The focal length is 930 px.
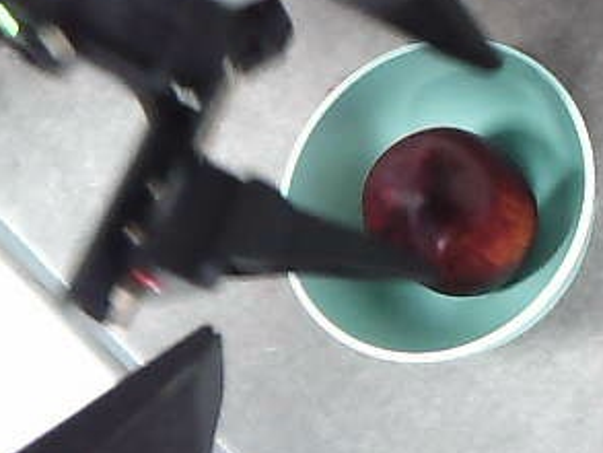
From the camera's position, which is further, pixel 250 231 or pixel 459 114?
pixel 459 114

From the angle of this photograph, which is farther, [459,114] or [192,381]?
[459,114]

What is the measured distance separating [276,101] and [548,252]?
0.523ft

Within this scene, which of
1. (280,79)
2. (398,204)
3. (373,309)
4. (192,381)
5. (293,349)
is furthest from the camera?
(280,79)

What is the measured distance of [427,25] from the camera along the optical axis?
286 millimetres

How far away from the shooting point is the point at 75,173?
1.578 ft

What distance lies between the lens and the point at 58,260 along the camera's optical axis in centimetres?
46.9

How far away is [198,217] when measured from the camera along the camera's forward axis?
0.27m

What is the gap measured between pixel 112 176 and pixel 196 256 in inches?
8.49

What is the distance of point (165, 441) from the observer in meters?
0.11

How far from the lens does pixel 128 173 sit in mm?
276

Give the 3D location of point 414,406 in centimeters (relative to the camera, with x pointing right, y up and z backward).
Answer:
(4.4, -6.9, -36.2)

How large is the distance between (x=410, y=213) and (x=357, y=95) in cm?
5.8

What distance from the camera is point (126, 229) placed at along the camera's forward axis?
0.892ft

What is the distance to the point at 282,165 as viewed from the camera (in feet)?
1.39

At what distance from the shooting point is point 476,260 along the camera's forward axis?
31.6 centimetres

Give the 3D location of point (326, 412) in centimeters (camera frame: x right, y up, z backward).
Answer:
(1.0, -7.3, -38.0)

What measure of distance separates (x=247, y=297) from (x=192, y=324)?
0.094 ft

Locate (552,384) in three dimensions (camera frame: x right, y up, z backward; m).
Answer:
(0.092, -0.058, -0.338)

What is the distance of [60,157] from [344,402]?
0.21 m

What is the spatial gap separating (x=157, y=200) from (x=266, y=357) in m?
0.15

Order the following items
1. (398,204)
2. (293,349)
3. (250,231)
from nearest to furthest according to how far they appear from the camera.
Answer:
(250,231) → (398,204) → (293,349)

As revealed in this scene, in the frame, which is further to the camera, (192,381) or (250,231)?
(250,231)
